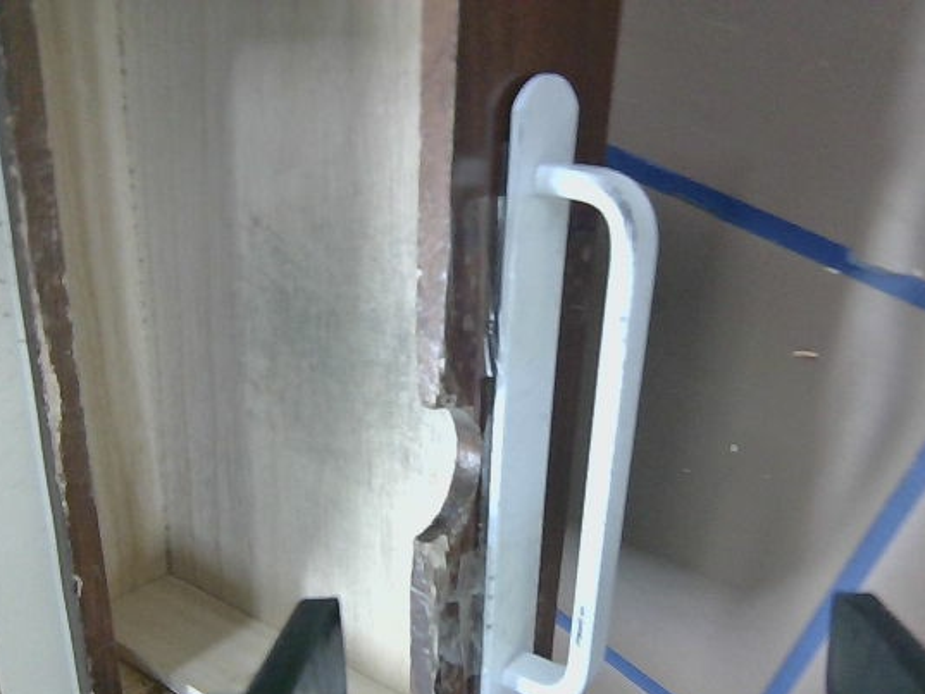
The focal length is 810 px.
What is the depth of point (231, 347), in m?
0.344
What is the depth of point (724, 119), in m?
0.322
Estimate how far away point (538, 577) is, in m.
0.262
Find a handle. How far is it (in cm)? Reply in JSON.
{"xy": [543, 181], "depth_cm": 20.1}
